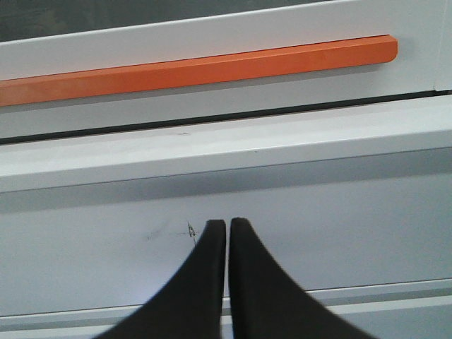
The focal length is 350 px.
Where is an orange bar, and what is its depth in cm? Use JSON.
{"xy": [198, 69], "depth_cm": 34.6}
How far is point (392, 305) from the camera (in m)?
0.367
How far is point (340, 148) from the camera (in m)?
0.342
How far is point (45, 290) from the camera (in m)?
0.419
